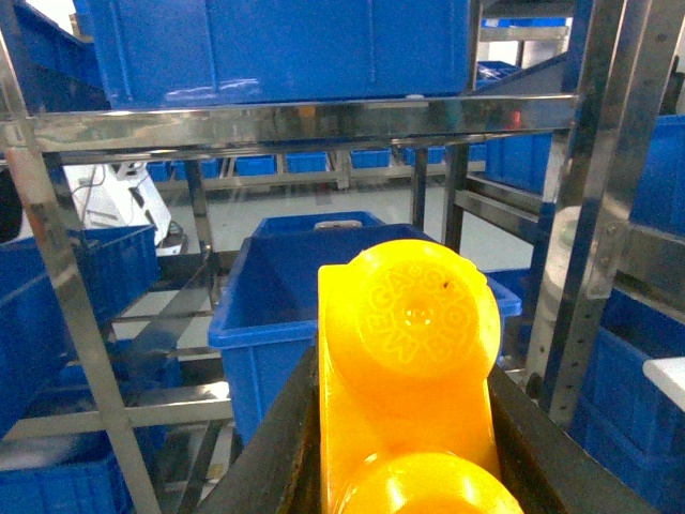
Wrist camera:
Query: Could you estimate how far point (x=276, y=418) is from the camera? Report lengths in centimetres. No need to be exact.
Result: 7 centimetres or so.
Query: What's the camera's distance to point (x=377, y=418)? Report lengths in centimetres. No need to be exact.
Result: Roughly 7 centimetres from the viewpoint.
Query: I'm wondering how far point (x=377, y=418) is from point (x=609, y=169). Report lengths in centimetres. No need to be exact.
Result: Somewhere around 62 centimetres.
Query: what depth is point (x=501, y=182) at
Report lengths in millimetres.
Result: Approximately 1226 millimetres.
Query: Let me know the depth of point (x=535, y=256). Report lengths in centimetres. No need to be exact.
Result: Somewhere near 65 centimetres.
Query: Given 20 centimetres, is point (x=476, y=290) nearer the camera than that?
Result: Yes
